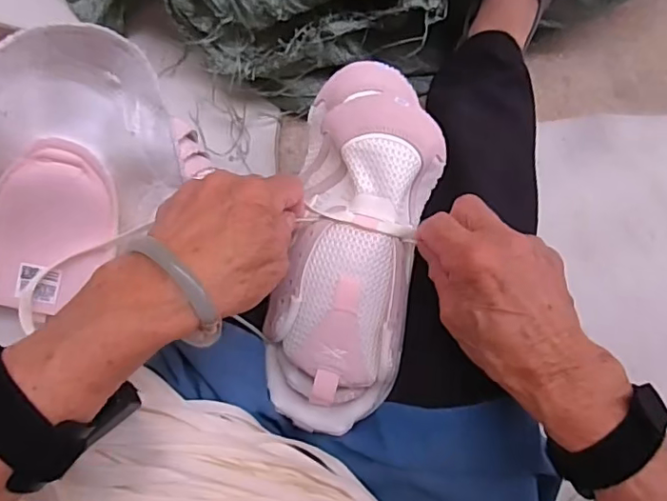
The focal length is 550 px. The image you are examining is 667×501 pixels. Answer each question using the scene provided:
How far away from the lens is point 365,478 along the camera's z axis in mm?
379

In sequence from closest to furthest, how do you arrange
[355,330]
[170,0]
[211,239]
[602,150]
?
[211,239], [355,330], [170,0], [602,150]

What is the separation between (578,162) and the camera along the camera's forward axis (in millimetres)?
728

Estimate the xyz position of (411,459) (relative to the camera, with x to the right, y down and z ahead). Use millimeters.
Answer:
(51, 137, 360)

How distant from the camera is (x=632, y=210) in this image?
0.74 meters

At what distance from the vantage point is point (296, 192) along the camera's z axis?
1.091 feet

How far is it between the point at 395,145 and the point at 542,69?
486 mm

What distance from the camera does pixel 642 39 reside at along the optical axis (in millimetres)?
752

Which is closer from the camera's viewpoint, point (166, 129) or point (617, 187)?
point (166, 129)

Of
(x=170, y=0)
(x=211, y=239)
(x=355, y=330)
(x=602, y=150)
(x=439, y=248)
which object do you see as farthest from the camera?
(x=602, y=150)

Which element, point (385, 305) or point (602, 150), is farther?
point (602, 150)

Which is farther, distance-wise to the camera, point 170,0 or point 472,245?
point 170,0

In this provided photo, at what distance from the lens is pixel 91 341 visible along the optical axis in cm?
24.1

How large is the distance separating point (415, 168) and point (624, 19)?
0.58m

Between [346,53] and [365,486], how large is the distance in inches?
18.50

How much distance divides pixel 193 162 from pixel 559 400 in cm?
46.2

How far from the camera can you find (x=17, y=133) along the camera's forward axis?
308 mm

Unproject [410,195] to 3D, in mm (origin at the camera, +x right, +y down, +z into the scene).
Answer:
(53, -37, 377)

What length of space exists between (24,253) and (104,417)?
0.14 m

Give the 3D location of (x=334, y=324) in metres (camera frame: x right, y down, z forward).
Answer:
(0.001, 0.047, 0.354)

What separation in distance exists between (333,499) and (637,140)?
2.099 feet

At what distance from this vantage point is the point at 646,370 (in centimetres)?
74.4

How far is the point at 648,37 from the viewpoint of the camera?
0.75 m
